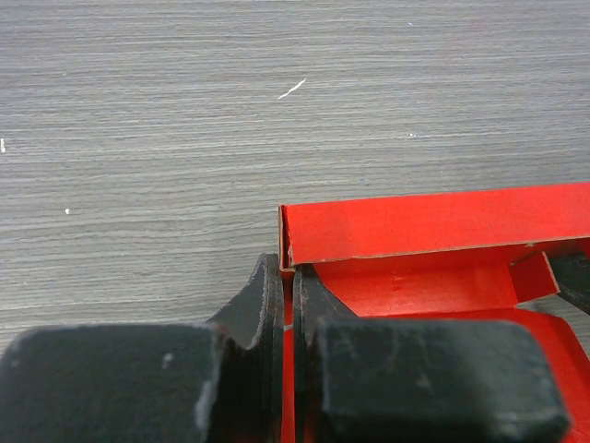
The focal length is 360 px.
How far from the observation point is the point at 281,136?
0.228 metres

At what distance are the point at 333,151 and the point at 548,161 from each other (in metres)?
0.138

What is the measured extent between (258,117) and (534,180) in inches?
6.95

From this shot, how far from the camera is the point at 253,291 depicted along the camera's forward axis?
0.102 m

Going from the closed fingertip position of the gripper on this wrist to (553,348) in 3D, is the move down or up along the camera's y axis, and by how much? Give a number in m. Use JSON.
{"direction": "down", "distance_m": 0.039}

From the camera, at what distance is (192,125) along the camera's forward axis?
22.9cm

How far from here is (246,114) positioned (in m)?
0.234

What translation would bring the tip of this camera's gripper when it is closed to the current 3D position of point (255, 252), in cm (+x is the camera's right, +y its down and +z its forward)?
(-1.8, -0.3, 4.8)

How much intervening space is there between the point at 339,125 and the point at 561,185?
0.443 feet

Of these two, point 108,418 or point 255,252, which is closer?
point 108,418

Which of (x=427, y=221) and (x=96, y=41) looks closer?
(x=427, y=221)

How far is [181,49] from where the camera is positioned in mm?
255

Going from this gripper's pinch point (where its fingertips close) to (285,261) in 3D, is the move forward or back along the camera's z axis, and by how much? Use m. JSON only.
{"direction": "back", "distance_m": 0.026}

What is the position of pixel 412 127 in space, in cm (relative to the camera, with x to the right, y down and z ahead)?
(7.6, -6.2, 23.4)

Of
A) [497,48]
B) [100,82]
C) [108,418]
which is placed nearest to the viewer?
[108,418]

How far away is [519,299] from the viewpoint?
0.583ft

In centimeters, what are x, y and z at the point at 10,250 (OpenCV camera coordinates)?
(-15.4, 1.5, 19.3)

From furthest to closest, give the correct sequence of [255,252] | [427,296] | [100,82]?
[100,82] > [255,252] > [427,296]

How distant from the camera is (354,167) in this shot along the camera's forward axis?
22.1 centimetres

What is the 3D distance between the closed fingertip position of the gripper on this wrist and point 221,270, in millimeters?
57

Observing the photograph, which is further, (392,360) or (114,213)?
(114,213)

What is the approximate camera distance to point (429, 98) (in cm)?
24.4

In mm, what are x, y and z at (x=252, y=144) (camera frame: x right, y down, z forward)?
(-27, -49, 225)

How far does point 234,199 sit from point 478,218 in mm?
132

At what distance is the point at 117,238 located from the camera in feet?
0.648

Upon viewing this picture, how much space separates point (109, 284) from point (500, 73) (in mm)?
288

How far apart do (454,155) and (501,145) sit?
1.35 inches
